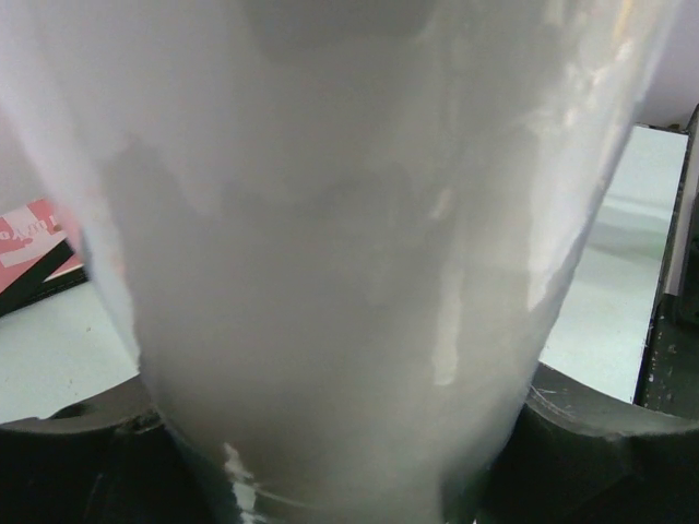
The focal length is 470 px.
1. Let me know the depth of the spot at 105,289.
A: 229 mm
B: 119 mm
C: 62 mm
C
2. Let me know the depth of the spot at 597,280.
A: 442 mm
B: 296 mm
A
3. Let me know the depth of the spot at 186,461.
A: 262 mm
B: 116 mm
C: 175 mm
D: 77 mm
D
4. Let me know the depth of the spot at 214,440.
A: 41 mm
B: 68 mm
B
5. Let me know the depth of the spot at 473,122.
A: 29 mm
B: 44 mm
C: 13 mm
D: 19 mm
B
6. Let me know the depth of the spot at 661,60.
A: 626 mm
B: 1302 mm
A
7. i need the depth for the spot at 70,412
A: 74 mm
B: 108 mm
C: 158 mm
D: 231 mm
A
